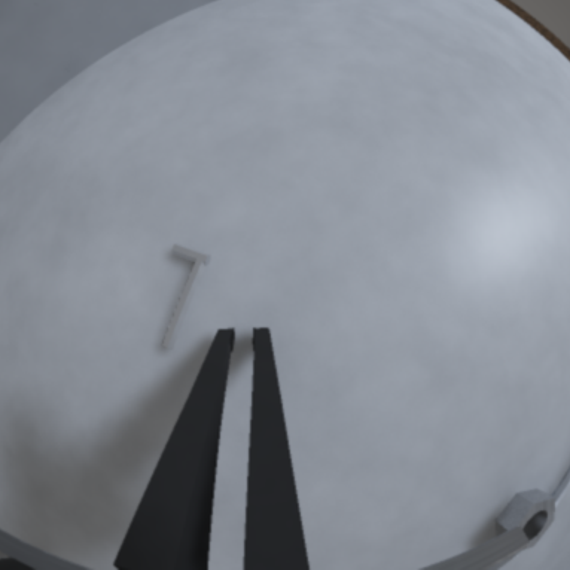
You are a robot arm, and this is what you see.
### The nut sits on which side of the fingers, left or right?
Right.

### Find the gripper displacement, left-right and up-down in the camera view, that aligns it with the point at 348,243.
Right: 5.5 cm; up: 4.0 cm.

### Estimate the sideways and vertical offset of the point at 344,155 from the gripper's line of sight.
Right: 5.9 cm; up: 9.0 cm.

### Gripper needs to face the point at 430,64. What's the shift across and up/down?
Right: 15.3 cm; up: 19.0 cm.

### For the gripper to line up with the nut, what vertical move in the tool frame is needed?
Down: 9.6 cm.

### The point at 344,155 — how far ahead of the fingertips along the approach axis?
~4.9 cm.

